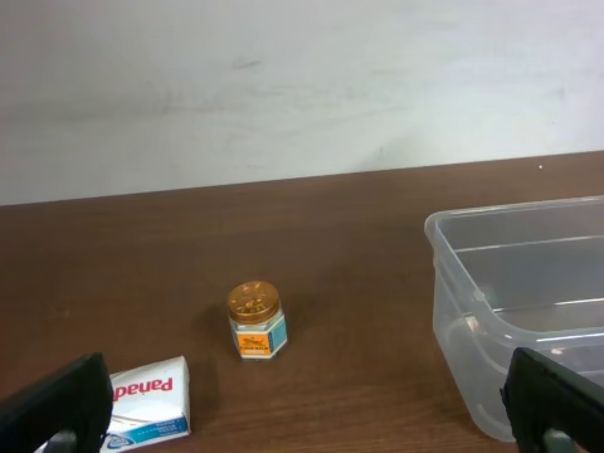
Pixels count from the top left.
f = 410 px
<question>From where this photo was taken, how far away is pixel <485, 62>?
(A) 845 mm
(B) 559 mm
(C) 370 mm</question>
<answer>(B)</answer>
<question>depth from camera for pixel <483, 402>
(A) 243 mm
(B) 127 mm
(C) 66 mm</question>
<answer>(A)</answer>
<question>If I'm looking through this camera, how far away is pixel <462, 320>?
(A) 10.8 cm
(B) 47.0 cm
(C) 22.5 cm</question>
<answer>(C)</answer>
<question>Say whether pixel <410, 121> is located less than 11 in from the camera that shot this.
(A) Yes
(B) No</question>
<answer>(B)</answer>
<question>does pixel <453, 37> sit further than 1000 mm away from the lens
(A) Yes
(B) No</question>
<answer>(B)</answer>
